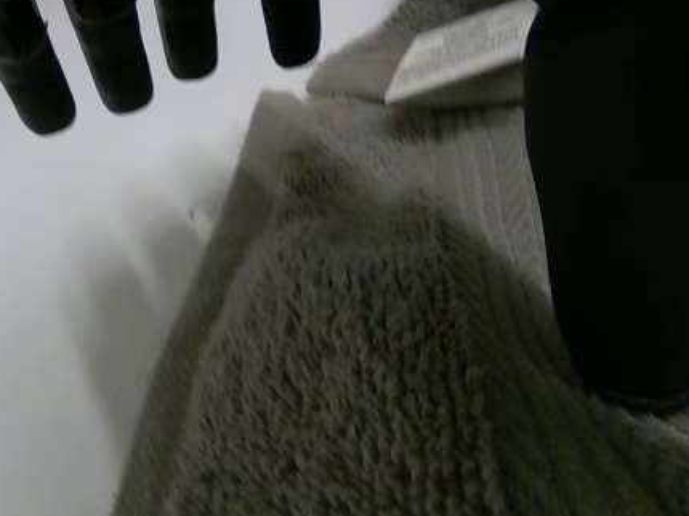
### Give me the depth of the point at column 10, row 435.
27.1 centimeters.

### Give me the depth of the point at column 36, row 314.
31.3 centimeters.

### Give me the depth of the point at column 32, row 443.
26.8 centimeters.

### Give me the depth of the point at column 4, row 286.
32.8 centimeters.

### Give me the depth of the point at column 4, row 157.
39.9 centimeters.

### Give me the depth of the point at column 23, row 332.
30.7 centimeters.

